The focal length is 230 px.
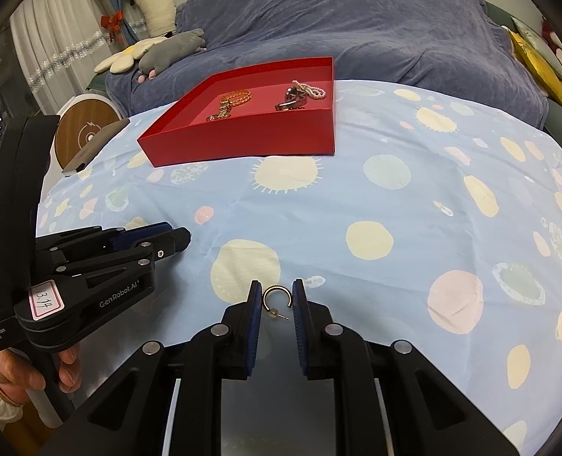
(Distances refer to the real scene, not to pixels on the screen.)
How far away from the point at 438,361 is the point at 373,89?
37.4cm

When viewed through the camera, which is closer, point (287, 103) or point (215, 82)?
point (287, 103)

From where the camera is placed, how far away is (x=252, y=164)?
0.738 ft

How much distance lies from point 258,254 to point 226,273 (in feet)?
0.09

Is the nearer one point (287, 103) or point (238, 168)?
point (238, 168)

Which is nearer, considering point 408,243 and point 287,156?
point 408,243

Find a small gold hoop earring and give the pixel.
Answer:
[276, 299]

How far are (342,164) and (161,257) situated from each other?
0.569 feet

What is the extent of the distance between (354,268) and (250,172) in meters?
0.14

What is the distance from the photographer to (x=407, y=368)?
0.06 meters

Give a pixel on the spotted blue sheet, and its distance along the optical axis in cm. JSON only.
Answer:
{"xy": [349, 194], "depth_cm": 17.9}

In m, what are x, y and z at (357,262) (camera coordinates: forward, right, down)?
(0.143, 0.051, 0.023)

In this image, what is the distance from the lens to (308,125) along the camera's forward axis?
188 mm

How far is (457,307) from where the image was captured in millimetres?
108

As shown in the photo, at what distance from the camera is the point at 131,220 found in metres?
0.21

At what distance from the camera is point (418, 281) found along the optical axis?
0.13 meters

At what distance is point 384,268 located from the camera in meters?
0.14

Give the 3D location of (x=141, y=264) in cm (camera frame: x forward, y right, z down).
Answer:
(10.6, -7.6, 2.0)

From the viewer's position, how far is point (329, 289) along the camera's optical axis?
0.14 meters
